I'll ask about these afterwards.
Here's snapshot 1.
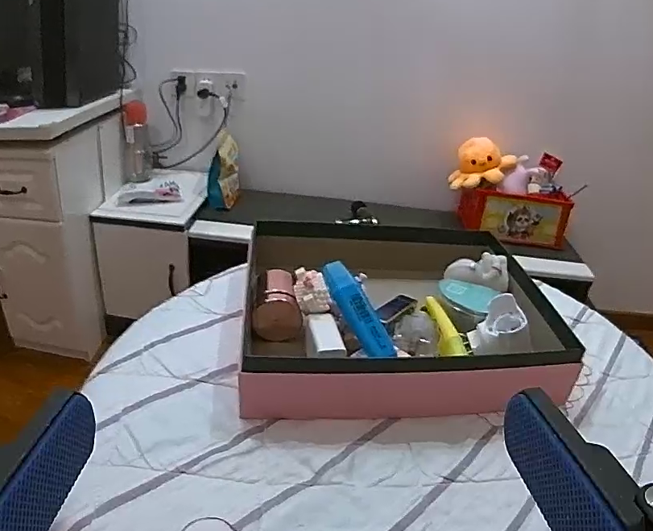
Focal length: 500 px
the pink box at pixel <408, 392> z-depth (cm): 35.9
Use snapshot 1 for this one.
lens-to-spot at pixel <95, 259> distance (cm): 134.8
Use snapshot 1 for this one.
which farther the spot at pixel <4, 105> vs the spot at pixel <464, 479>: spot at pixel <4, 105>
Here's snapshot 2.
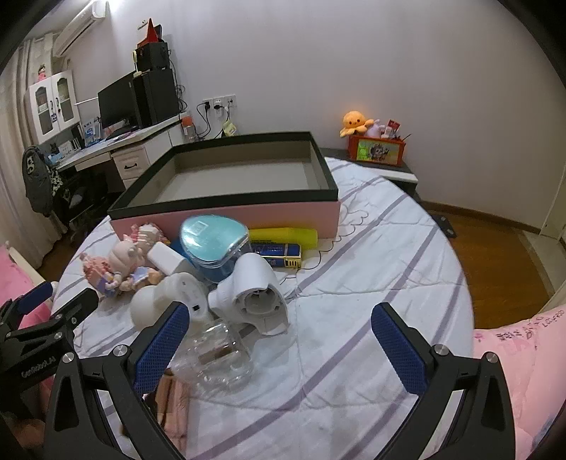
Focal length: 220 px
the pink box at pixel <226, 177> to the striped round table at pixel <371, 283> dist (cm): 28.3
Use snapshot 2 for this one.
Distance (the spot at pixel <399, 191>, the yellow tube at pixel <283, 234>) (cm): 21.7
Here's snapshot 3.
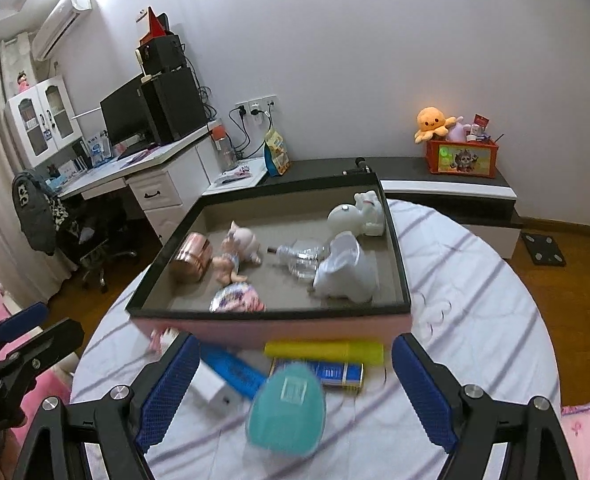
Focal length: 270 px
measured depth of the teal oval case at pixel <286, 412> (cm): 15.4
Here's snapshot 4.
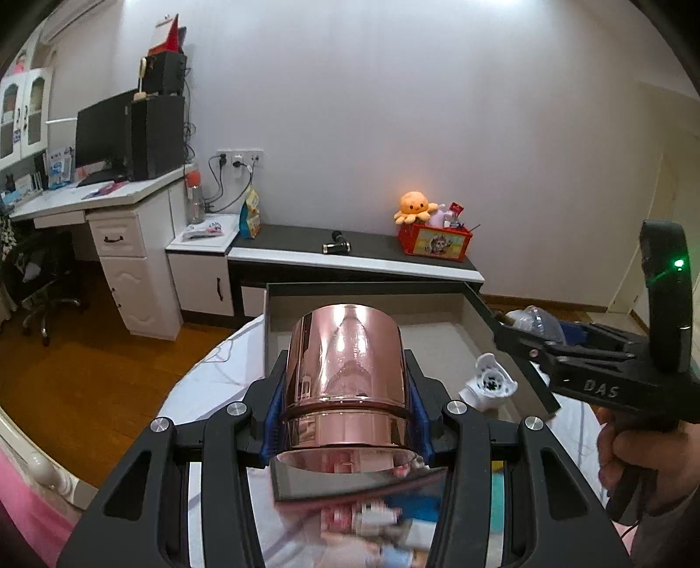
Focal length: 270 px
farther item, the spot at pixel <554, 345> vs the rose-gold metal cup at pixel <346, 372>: spot at pixel <554, 345>
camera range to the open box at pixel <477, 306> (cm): 33.8
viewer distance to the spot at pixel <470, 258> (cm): 151.6
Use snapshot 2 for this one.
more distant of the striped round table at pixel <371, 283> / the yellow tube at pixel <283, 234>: yellow tube
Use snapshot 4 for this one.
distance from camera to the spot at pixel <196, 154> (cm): 109.0
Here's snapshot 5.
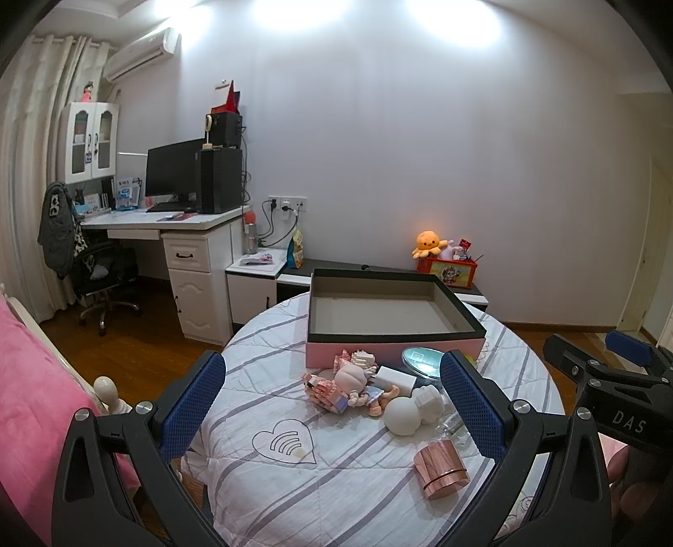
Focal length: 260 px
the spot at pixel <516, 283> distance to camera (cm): 152.8
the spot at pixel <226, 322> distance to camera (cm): 139.8
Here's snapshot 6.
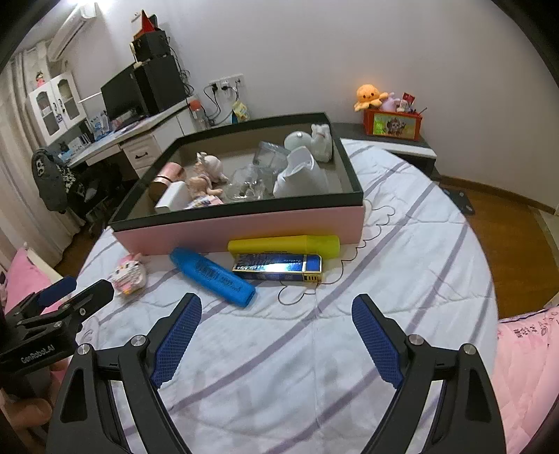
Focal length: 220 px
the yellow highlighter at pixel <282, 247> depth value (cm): 18.8
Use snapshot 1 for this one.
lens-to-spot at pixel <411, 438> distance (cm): 35.2
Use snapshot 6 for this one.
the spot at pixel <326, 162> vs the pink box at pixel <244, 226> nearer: pink box at pixel <244, 226>
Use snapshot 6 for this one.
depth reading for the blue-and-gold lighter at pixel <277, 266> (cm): 18.2
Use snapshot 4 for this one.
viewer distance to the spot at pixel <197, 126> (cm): 100.5
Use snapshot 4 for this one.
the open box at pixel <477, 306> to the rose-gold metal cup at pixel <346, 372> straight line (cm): 31.5
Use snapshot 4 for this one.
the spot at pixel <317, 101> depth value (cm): 100.8
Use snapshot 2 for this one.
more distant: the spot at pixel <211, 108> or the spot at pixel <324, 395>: spot at pixel <211, 108>
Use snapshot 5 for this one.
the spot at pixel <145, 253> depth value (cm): 180.6
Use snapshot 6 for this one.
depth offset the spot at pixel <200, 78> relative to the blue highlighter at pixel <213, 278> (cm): 89.2
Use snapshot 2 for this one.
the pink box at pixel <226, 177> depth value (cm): 35.3
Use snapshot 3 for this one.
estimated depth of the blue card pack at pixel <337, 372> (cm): 19.7
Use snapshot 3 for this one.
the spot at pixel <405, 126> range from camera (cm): 117.7
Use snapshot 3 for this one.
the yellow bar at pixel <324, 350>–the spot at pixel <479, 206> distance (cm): 106.1
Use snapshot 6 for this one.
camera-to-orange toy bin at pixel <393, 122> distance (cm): 89.9
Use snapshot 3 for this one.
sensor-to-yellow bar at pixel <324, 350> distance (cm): 20.8
